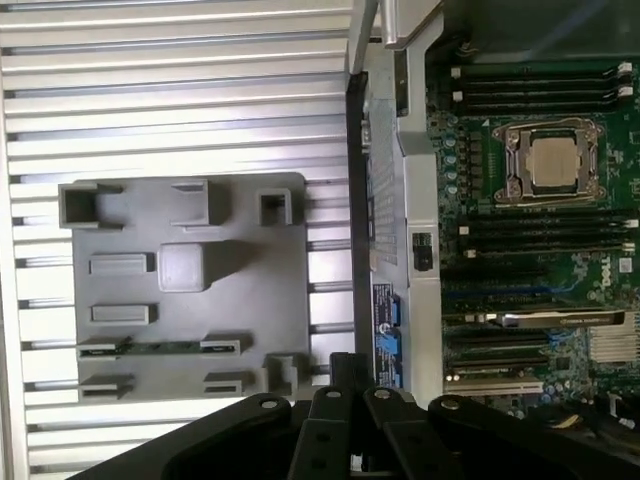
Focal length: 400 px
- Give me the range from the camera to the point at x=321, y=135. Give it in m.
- 0.370 metres.
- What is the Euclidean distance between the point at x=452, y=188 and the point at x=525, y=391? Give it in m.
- 0.189 metres.
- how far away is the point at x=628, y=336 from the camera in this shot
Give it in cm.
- 35.0 centimetres.
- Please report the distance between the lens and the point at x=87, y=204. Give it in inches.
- 14.0 inches.
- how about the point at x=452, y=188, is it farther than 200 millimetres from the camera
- Yes.
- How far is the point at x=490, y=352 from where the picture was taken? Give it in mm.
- 354 millimetres.
